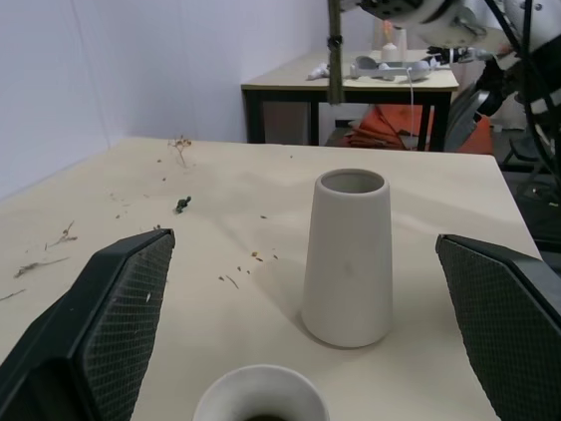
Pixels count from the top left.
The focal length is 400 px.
Query: Which is further into the scene, the point at <96, 398> or the point at <337, 257>?
Result: point at <337, 257>
Query: Could you tell me how far apart the point at <364, 324> and the point at <389, 303> really are? Use cm. Digits only.
Result: 2.7
Query: Tell me the distance between the camera and the point at <320, 280>. Use cm. Digits only.
Result: 31.1
